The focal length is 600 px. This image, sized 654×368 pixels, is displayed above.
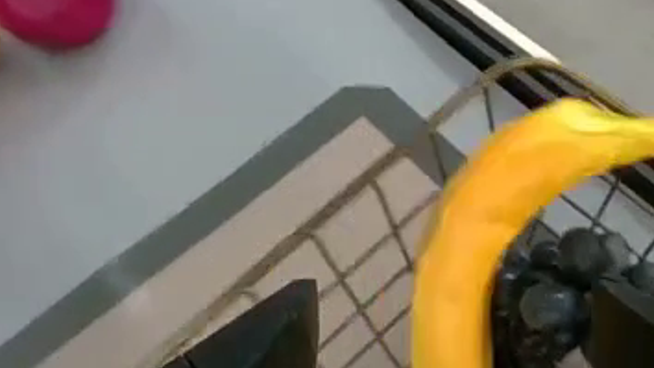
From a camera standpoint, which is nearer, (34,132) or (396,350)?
(396,350)

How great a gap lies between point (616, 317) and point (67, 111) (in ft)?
1.299

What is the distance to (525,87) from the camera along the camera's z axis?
34.7 centimetres

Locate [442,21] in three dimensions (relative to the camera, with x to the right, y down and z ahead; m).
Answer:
(0.074, -0.103, 0.381)

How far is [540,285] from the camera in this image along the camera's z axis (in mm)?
206

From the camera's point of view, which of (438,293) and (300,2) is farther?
(300,2)

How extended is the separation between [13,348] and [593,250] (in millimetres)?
301

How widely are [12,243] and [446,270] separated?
27.2 centimetres

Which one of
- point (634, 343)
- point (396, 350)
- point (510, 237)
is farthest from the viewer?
point (396, 350)

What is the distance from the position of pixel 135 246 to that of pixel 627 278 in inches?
10.36

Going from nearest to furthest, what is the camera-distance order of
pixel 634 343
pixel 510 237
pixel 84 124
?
pixel 634 343 → pixel 510 237 → pixel 84 124

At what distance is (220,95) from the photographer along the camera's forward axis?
0.400 metres

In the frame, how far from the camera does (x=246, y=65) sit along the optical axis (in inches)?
16.08

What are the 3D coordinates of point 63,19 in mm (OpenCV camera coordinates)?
(-163, -102, 406)

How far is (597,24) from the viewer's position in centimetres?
141.2

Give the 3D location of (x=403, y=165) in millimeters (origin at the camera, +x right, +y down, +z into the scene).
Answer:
(45, -11, 350)

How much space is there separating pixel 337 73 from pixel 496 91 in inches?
4.00

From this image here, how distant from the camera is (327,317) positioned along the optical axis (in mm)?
316

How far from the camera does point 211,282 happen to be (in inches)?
13.32

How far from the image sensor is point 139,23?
44.4 cm

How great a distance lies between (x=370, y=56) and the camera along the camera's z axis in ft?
1.288

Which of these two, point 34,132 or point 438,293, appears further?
point 34,132

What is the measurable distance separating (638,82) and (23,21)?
1289 millimetres
